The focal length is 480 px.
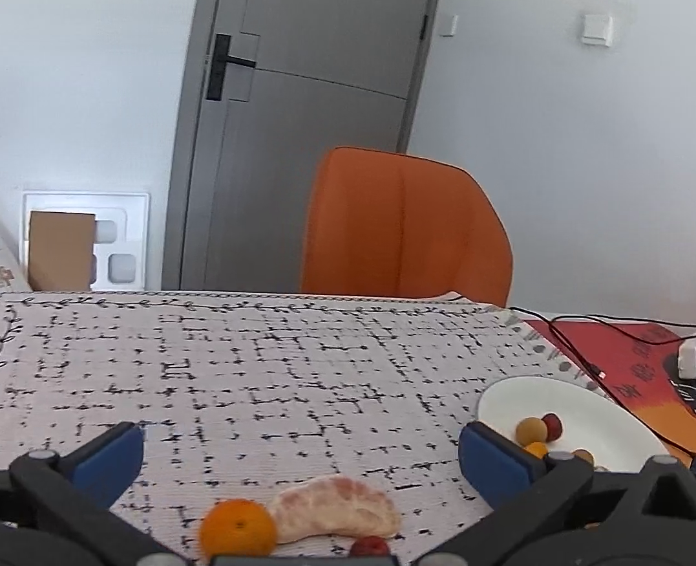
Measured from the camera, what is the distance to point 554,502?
7.4cm

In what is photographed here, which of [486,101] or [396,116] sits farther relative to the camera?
[396,116]

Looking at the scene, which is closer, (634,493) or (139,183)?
(634,493)

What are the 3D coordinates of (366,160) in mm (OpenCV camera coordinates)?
(35, -224, 865)

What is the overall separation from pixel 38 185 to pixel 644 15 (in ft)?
6.19

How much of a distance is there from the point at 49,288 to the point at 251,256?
0.77 m

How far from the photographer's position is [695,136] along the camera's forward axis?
797mm

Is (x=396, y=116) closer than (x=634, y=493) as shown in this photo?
No

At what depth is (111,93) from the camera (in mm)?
1376

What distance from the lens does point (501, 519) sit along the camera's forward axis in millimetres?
70

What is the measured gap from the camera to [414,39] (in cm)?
170.7

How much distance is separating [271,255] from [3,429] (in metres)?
1.58

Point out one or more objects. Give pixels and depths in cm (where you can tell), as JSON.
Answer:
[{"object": "grey door", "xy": [309, 74], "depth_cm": 161.2}, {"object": "orange chair", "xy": [406, 226], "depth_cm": 93.1}, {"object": "tablecloth", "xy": [244, 372], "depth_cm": 40.1}, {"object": "peeled pomelo wedge", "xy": [341, 508], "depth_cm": 27.2}, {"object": "little red fruit", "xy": [370, 546]}]

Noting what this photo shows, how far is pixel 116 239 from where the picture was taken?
1556mm

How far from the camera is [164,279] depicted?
170.1 cm

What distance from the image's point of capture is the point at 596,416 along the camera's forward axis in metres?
0.41

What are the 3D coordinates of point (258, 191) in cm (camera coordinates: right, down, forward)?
(-32.1, -33.7, 171.4)

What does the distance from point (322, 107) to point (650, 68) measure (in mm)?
1145
